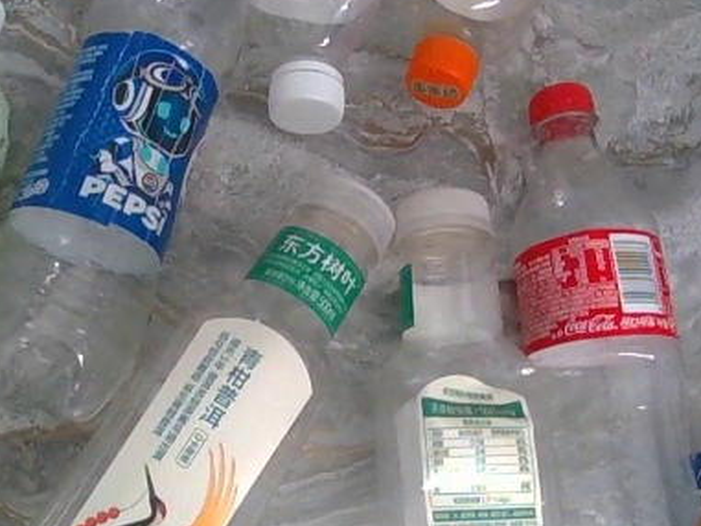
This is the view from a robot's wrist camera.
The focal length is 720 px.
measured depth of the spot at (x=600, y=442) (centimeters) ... 33
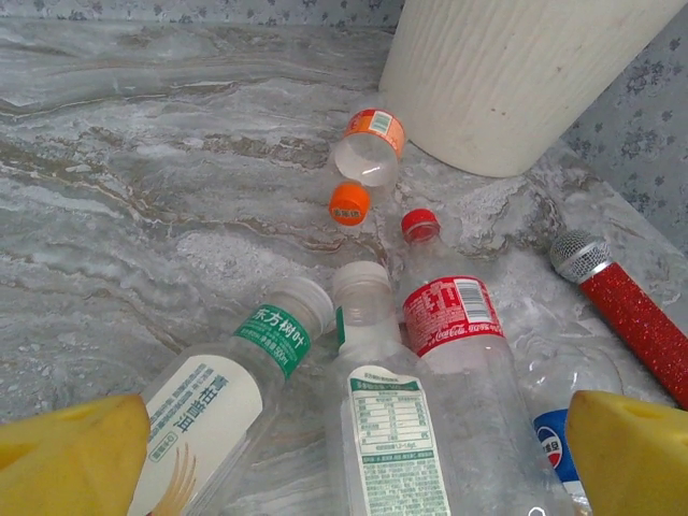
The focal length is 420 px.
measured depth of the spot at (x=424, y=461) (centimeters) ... 21
